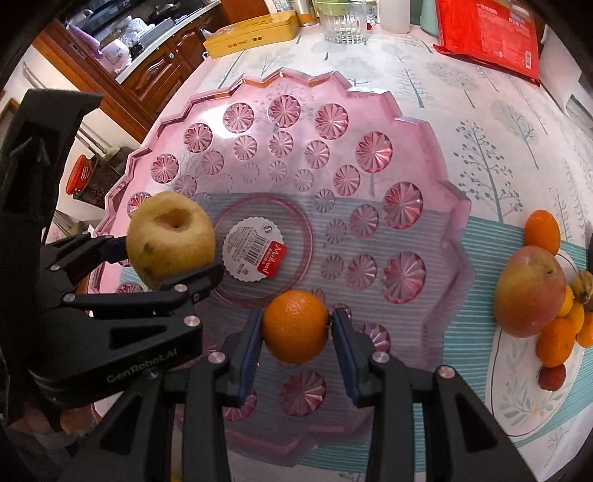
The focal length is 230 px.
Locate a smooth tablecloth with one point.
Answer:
[481, 156]

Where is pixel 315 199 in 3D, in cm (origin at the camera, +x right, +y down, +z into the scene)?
(1.5, -4.3, 17.3)

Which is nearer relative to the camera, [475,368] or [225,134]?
[475,368]

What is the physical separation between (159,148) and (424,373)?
9.95 inches

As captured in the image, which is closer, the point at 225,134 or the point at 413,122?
the point at 413,122

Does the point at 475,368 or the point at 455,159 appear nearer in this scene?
the point at 475,368

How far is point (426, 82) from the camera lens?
0.192 m

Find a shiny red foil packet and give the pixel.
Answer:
[489, 33]

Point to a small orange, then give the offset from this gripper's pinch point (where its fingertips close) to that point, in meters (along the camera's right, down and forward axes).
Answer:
(295, 326), offset (-0.002, -0.004, -0.030)

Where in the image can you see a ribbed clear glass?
(346, 22)

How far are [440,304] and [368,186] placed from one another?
0.293 feet

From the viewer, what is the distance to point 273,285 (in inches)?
6.65

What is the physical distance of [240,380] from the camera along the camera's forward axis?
66mm

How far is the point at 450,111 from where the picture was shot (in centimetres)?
17.5

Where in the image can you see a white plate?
[519,404]

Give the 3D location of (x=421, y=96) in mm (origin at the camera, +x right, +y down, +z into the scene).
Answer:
(147, -187, 188)

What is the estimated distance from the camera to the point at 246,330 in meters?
0.093

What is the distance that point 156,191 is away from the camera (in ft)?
0.585

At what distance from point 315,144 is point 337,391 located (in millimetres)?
168

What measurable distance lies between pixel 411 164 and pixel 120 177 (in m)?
1.336

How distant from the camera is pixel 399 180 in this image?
122 millimetres

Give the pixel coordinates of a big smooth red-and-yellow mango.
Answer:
[530,292]

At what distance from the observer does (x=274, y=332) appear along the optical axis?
101 millimetres
